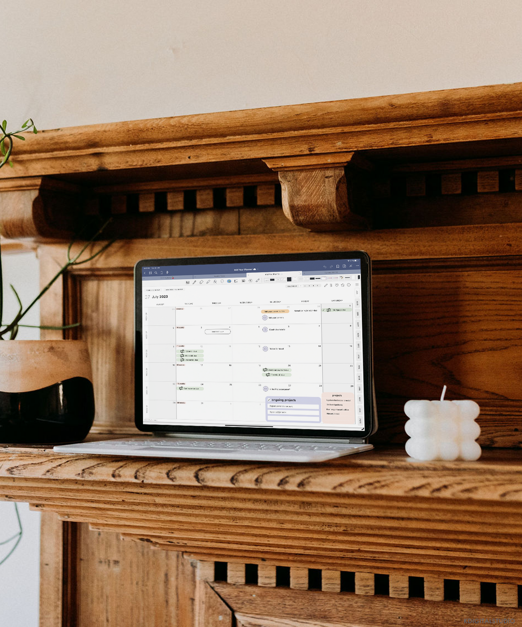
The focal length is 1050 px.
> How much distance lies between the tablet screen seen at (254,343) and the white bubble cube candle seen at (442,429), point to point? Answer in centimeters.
22.3cm.
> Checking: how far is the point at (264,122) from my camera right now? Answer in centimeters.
103.3cm.
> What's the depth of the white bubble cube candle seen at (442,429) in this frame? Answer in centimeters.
96.1cm.
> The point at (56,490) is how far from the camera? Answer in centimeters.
106.2cm.
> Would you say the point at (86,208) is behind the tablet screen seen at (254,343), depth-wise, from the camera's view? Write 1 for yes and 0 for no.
1
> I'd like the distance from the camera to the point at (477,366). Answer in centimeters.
110.4cm.
